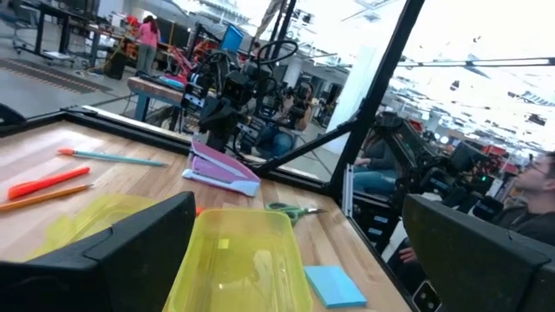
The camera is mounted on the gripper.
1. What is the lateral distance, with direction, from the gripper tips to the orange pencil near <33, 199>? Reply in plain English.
It's 34 cm left.
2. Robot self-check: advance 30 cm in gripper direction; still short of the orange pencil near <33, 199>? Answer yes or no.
no
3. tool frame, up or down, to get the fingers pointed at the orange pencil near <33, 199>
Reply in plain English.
Move down.
